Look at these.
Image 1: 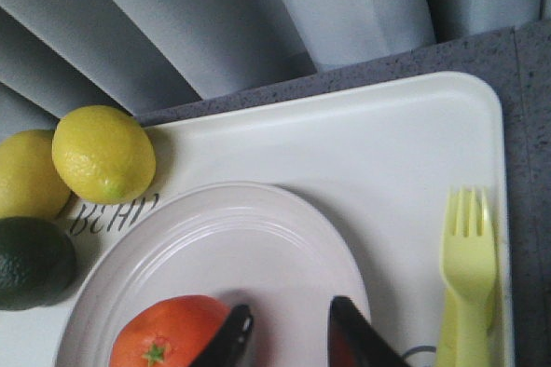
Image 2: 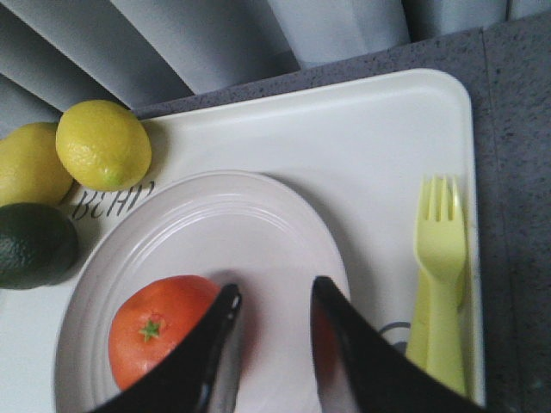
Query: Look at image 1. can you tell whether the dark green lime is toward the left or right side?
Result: Left.
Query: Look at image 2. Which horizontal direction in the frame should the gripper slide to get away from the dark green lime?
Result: Right.
